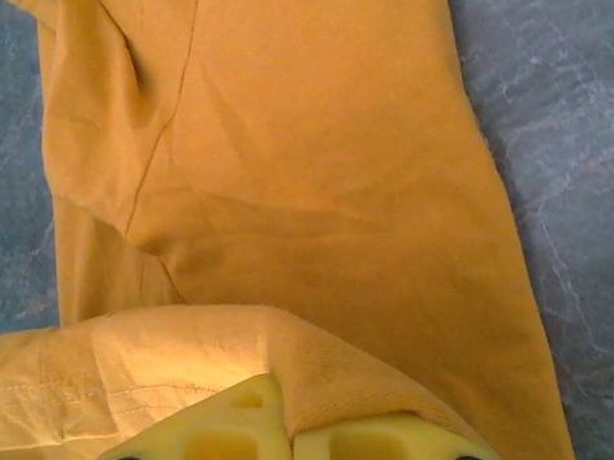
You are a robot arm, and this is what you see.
Please compute the straight-line distance between pixel (164, 433) and pixel (254, 231). Report lengths in millimetres.

129 millimeters.

Report the depth value at pixel (392, 448). Report lengths in millimetres.

73 millimeters.

What's the z-distance of pixel (74, 43) from the camera in millimetres?

229 millimeters.

Could you figure out which of pixel (254, 231) and pixel (411, 3) is farther away?

Pixel (254, 231).

what is distance of pixel (164, 433) to the camera
Report lengths in millimetres.

72 millimeters.

Would you say pixel (566, 276) or pixel (152, 109) is farther from the camera?

Pixel (152, 109).

Determine the distance from pixel (74, 43) to pixel (566, 276). Report lengths in millimetres.

223 millimeters.

